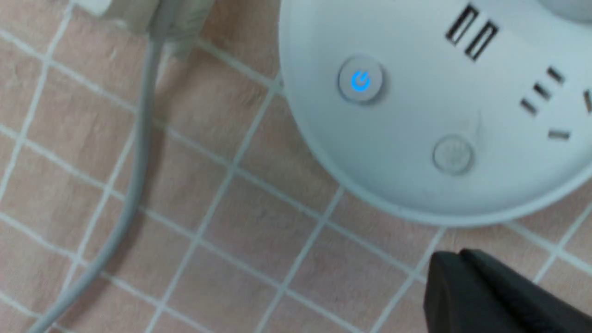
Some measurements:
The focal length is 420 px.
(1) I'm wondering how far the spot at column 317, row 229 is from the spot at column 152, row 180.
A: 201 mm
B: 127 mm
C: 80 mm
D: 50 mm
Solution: C: 80 mm
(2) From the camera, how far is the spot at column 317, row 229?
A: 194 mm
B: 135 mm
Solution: A: 194 mm
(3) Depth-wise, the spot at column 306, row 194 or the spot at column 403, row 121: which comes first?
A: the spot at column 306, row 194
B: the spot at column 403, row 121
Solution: B: the spot at column 403, row 121
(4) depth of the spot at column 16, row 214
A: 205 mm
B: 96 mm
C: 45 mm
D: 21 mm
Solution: A: 205 mm
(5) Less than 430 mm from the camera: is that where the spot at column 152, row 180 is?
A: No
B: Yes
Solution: B: Yes
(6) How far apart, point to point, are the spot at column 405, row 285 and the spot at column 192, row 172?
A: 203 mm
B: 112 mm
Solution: B: 112 mm
